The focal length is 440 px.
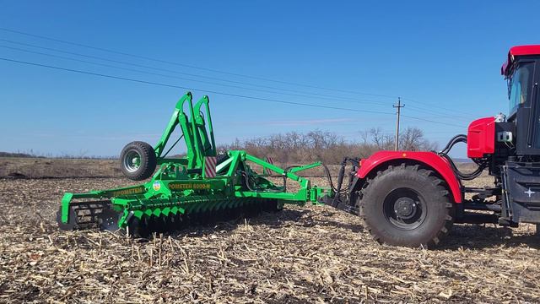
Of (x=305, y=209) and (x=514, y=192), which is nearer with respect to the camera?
(x=514, y=192)

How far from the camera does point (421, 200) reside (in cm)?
603

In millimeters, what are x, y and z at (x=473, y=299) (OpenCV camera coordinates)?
(1891, 1367, 4078)

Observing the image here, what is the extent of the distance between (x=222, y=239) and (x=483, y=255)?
3620 millimetres

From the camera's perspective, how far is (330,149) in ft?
128

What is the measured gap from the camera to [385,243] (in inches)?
242

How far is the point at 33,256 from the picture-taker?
5219 millimetres

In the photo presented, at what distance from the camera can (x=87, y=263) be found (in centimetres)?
498

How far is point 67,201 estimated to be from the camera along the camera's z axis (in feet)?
22.1

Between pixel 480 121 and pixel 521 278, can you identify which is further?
pixel 480 121

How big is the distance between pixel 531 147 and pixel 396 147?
30.0m

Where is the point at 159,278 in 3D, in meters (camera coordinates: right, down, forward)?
(-1.14, 1.31, 4.55)

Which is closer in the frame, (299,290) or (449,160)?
(299,290)

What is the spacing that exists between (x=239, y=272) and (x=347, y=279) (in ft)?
3.84

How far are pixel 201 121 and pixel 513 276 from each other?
638 centimetres

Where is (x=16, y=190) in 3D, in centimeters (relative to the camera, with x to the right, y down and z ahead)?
(-774, 117, 1341)

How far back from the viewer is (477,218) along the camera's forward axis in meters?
6.32

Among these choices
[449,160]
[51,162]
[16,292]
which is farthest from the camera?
[51,162]

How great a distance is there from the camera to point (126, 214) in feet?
20.8

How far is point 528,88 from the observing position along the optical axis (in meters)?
5.81

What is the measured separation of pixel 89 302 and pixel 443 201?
14.5ft

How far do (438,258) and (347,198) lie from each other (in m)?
1.84

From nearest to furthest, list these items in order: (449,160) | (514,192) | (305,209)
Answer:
(514,192)
(449,160)
(305,209)
